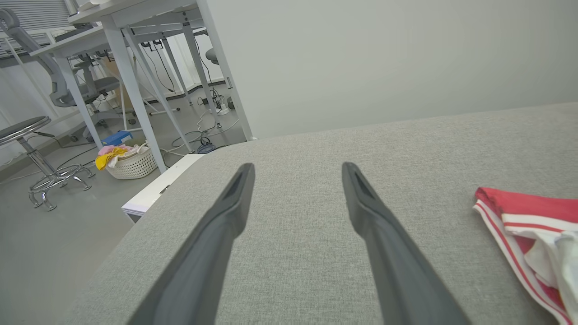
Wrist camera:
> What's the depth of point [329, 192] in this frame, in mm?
Looks like 283 millimetres.
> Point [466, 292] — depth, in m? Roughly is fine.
The depth is 0.16 metres.
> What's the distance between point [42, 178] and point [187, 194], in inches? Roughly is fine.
Just about 77 inches.
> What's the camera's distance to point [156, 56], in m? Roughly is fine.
2.44 metres from the camera.
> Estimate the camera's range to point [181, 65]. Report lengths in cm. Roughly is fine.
272 centimetres.
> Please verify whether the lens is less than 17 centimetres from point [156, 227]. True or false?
false
